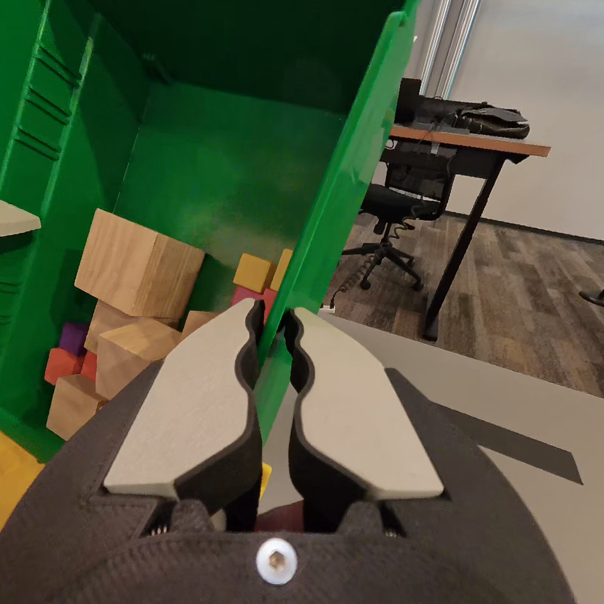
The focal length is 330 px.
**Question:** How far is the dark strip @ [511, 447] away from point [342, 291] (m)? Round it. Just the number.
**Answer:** 1.8

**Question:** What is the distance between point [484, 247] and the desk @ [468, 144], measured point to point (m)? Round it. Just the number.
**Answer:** 2.4

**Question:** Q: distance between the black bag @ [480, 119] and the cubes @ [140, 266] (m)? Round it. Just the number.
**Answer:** 1.8

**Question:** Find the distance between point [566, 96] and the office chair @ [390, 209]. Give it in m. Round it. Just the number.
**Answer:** 2.8

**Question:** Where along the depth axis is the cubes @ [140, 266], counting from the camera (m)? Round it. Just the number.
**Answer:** 0.2

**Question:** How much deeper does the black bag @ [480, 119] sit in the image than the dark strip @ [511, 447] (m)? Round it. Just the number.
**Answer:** 1.2

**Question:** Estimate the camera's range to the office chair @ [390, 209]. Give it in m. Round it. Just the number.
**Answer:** 2.1

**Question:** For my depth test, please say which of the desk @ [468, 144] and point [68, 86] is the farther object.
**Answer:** desk @ [468, 144]

